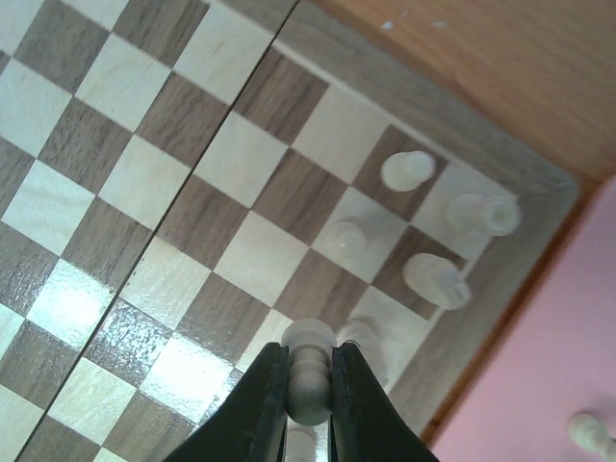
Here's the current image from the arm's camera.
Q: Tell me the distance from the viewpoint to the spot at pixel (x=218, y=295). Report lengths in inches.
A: 6.3 inches or so.
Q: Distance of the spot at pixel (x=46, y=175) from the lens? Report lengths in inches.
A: It's about 6.2 inches away.
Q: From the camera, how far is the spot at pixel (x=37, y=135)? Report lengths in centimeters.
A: 15.6 centimeters from the camera.
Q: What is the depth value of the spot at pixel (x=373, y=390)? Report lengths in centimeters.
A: Depth: 6.7 centimeters.
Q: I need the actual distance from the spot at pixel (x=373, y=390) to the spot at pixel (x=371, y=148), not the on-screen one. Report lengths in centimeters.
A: Somewhere around 10.9 centimeters.
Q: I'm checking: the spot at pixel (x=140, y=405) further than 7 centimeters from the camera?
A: Yes.
